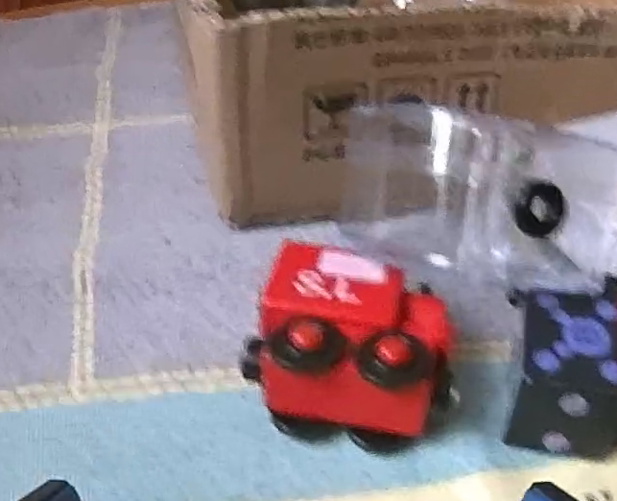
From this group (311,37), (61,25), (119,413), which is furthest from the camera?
(61,25)

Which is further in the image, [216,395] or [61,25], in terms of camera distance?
[61,25]

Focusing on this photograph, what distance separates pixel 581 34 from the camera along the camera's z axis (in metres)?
0.23

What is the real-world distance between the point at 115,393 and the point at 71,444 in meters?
0.02

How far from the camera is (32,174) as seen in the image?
269 millimetres

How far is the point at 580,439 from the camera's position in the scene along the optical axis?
0.17 m

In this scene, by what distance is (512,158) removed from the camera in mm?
170

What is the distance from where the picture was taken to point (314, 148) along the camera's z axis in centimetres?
23.2

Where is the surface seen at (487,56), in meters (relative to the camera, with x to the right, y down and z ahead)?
(0.059, -0.065, 0.226)

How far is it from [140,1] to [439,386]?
0.34 metres

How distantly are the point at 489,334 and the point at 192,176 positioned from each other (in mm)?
127

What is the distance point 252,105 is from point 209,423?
0.10 metres

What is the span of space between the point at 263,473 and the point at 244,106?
109 millimetres

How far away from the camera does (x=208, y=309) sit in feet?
0.71

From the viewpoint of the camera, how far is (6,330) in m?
0.20

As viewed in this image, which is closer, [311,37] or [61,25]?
[311,37]

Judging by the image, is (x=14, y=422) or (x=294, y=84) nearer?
(x=14, y=422)

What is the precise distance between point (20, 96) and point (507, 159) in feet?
0.79

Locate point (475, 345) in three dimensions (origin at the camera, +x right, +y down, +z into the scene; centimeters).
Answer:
(5.0, 2.8, 20.7)

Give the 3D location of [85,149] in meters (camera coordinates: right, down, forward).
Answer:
(-0.092, -0.043, 0.284)

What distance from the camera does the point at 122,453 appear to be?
0.576 feet

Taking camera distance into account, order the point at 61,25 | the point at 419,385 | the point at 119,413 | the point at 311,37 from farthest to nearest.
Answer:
1. the point at 61,25
2. the point at 311,37
3. the point at 119,413
4. the point at 419,385

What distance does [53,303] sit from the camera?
0.708ft
